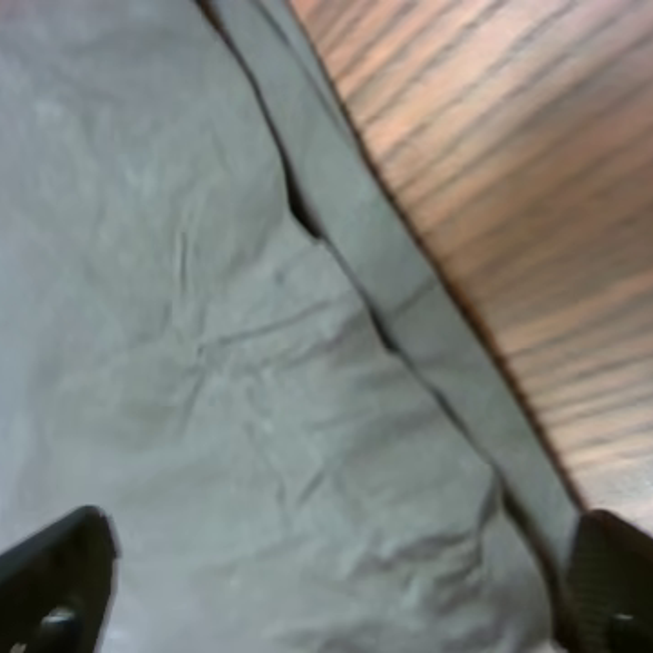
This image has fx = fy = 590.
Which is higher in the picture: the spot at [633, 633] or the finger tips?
The finger tips
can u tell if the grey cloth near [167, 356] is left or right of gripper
Left
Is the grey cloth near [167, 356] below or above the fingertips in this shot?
Above
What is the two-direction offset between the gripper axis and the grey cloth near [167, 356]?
7.1 cm left, then 3.9 cm down
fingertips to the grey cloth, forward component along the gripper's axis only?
13.8 cm
